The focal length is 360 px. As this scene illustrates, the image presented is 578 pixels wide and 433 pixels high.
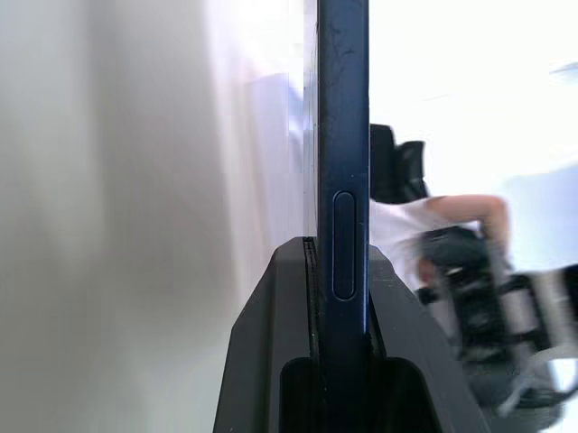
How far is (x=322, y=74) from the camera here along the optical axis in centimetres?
6.2

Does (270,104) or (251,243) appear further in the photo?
(270,104)

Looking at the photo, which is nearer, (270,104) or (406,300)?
(406,300)

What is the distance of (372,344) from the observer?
0.063m

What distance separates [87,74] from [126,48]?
24 mm

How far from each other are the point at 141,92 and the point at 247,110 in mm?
93

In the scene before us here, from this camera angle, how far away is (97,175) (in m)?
0.097

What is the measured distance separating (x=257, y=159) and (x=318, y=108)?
149 mm

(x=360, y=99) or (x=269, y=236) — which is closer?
(x=360, y=99)

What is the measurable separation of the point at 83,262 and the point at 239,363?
0.055 metres

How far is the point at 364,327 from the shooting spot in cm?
6.2

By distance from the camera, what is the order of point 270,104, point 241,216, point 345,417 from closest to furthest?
point 345,417, point 241,216, point 270,104

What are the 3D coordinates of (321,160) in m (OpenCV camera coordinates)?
(0.006, -0.010, 0.062)

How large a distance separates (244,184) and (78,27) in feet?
0.341

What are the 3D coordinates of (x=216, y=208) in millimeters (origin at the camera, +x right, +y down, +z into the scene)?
(-32, -5, 156)

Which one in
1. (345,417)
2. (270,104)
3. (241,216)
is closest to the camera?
(345,417)

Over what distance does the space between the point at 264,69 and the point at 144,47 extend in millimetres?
125

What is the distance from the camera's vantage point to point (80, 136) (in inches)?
3.69

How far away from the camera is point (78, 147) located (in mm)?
93

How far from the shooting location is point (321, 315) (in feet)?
0.203

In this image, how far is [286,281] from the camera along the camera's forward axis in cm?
7.3

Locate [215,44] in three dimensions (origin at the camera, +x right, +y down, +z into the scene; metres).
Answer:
(-0.038, -0.088, 0.178)

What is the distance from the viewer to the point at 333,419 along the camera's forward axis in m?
0.062
